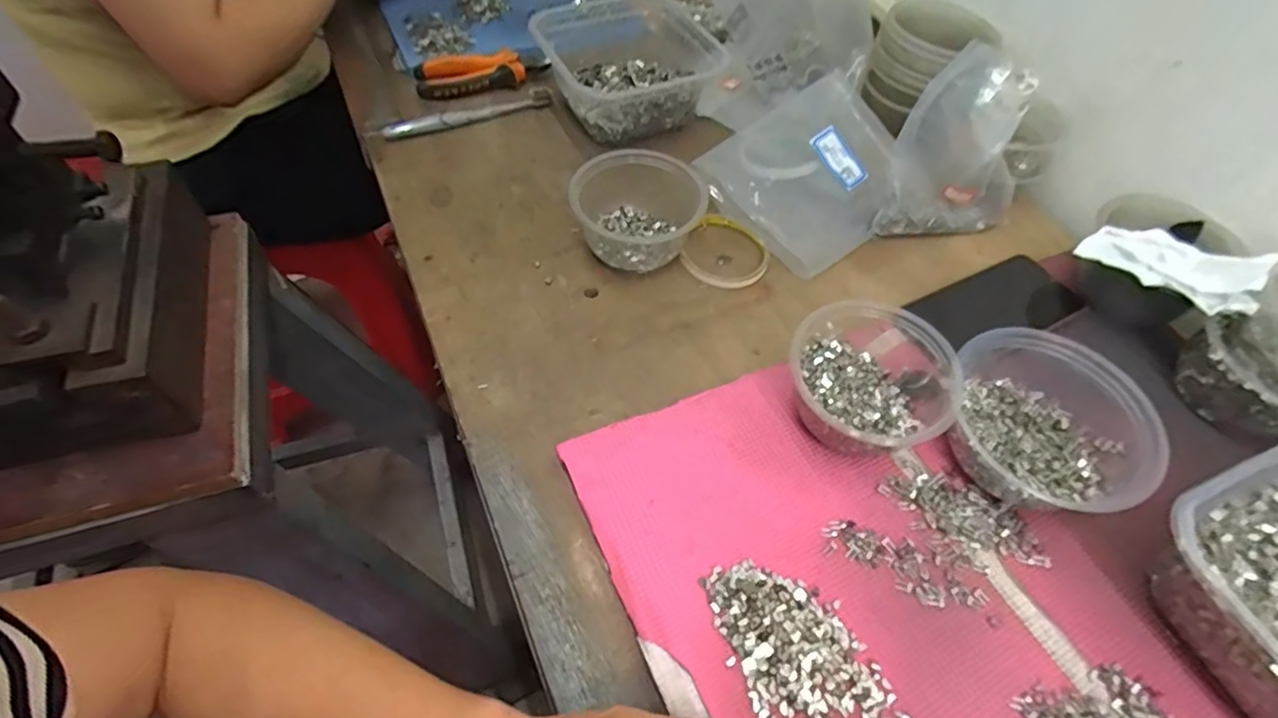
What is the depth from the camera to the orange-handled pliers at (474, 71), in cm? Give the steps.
Edges: (416, 81), (549, 64)
Physical size across the view ≈ 15.0 cm
Size in the image = √((549 - 416)² + (81 - 64)²) = 134 px
Focal length ≈ 630 px
Distance = focal length × physical size / size in the image = 630 × 15.0 / 134 = 70.5 cm
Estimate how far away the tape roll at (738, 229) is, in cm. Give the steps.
Edges: (694, 228), (765, 273)
Physical size across the view ≈ 7.7 cm
Size in the image = √((765 - 694)² + (273 - 228)²) = 84 px
Distance = focal length × physical size / size in the image = 630 × 7.7 / 84 = 57.8 cm
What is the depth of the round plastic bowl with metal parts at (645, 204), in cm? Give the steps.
Edges: (568, 201), (708, 201)
Physical size across the view ≈ 12.4 cm
Size in the image = 708 - 568 = 140 px
Distance = focal length × physical size / size in the image = 630 × 12.4 / 140 = 55.8 cm
